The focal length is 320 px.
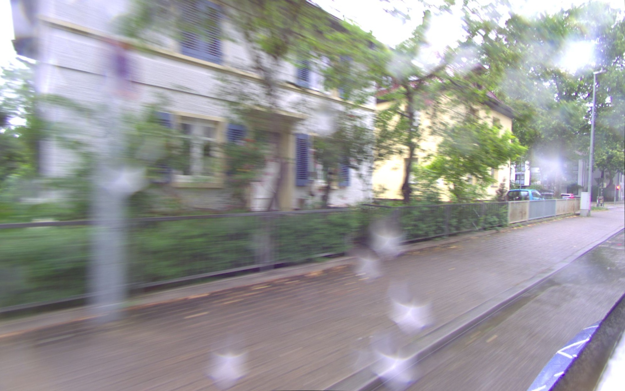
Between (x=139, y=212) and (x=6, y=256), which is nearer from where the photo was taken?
(x=6, y=256)

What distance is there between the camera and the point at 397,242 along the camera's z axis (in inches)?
284

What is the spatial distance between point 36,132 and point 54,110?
2142 millimetres

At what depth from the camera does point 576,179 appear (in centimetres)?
5857

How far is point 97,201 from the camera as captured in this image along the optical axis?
6.11 m

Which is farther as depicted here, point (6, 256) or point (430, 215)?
point (430, 215)

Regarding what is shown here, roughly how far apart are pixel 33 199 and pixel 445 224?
8894mm

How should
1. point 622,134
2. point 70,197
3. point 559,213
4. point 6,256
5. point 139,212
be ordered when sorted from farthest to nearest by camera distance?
point 622,134 > point 559,213 > point 139,212 > point 70,197 > point 6,256

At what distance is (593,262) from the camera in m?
7.07

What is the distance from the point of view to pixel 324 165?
31.6 ft

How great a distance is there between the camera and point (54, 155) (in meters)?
6.28

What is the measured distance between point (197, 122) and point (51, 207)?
3557 millimetres

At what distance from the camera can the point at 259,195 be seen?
9674 millimetres

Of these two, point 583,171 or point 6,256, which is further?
point 583,171

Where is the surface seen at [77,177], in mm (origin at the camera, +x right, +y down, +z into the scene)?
(-4568, -282, 6395)

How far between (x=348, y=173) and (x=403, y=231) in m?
4.52

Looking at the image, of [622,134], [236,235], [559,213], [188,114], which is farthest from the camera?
[622,134]

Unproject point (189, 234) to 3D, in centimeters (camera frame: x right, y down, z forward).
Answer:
(-154, 53, 420)

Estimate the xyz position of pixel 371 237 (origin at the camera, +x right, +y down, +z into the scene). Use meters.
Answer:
(1.49, 1.04, 7.67)

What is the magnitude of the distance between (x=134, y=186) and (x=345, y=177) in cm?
687

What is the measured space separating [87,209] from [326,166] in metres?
5.94

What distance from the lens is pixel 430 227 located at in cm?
810

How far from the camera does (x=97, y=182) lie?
19.2 feet
